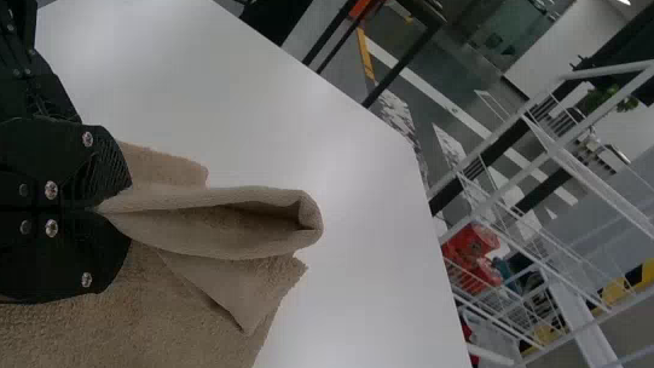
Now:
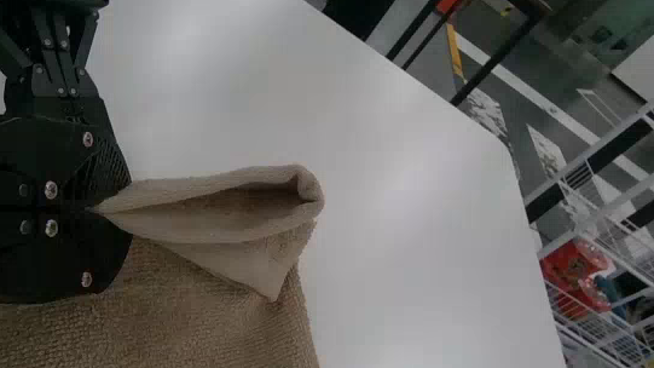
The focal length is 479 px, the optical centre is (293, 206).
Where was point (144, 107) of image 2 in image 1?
[106, 112]
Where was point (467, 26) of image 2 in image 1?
[376, 30]
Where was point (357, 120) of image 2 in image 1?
[284, 121]
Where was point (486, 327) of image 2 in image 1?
[396, 287]
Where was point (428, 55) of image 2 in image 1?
[341, 58]
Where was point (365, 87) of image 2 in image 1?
[290, 93]
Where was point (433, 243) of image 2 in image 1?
[352, 223]
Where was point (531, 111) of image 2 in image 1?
[435, 111]
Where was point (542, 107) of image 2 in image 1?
[444, 107]
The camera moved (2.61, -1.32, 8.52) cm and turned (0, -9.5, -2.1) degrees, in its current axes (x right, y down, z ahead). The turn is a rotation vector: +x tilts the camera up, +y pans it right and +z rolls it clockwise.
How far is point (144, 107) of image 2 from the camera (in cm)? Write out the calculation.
In image 1: (106, 112)
Lens distortion: small
Corrected for the turn = (106, 112) rotated by (0, 9.5, 2.1) degrees = (196, 111)
Parallax in x = 196 − 144 = 52 px
Pixels from centre = 196 − 293 = -97 px
Depth = (focal length × move right − pixels from centre × move ahead) ÷ parallax = (479 × 2.61 − (-97) × 8.52) ÷ 52 = (1250.19 − (-826.44)) ÷ 52 = 2076.63 ÷ 52 = 39.9 cm
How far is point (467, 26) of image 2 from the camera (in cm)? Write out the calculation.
In image 1: (376, 30)
Lens distortion: small
Corrected for the turn = (376, 30) rotated by (0, 9.5, 2.1) degrees = (468, 27)
Parallax in x = 468 − 467 = 1 px, too small to triangulate
Depth ≈ 518.4 cm
